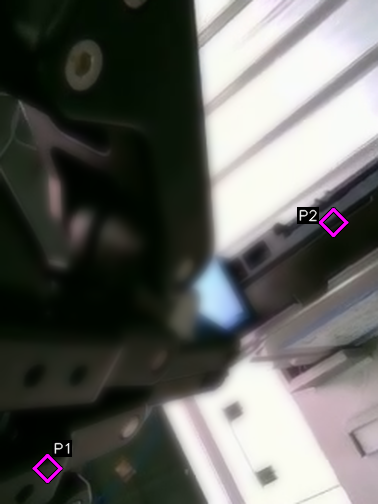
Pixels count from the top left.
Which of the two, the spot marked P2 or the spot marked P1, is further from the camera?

The spot marked P2

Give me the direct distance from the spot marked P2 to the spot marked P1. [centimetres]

10.1 centimeters

